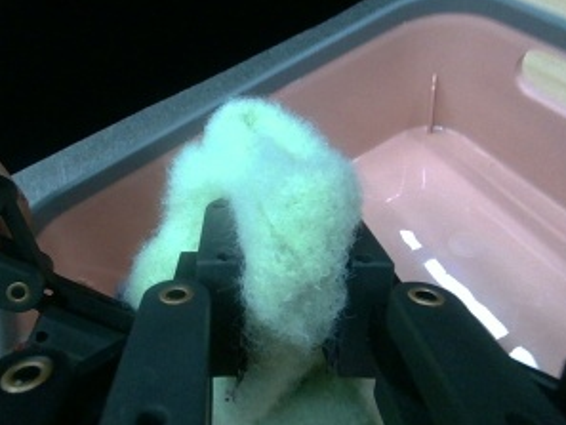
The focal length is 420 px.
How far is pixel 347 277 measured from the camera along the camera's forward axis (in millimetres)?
79

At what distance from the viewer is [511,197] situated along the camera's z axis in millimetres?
238

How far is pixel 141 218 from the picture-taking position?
0.725 feet

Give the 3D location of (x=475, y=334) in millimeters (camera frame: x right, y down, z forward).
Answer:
(28, 18, 65)

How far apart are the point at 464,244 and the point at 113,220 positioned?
0.19 metres

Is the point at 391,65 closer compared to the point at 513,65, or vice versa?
the point at 513,65

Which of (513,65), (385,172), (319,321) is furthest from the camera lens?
(385,172)

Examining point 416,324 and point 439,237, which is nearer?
point 416,324

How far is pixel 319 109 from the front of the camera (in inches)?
9.07

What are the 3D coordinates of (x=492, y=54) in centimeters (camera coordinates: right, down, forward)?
(10.1, -7.7, 21.4)

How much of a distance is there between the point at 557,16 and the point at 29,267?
0.715 feet

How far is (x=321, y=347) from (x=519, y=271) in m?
0.17

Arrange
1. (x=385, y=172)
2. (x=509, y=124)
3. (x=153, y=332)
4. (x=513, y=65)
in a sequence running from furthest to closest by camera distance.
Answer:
(x=385, y=172), (x=509, y=124), (x=513, y=65), (x=153, y=332)

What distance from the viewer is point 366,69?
0.23 metres

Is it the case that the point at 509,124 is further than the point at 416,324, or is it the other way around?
the point at 509,124

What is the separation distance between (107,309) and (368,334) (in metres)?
0.06

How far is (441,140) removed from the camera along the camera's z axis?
26.8cm

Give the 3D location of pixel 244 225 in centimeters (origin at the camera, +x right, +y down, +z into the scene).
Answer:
(-0.7, 0.3, 7.9)

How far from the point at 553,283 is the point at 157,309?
207 mm

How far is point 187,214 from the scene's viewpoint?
9.0 cm

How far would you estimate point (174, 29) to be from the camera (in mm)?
350

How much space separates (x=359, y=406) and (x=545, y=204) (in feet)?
0.64

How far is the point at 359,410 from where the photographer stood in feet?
0.27
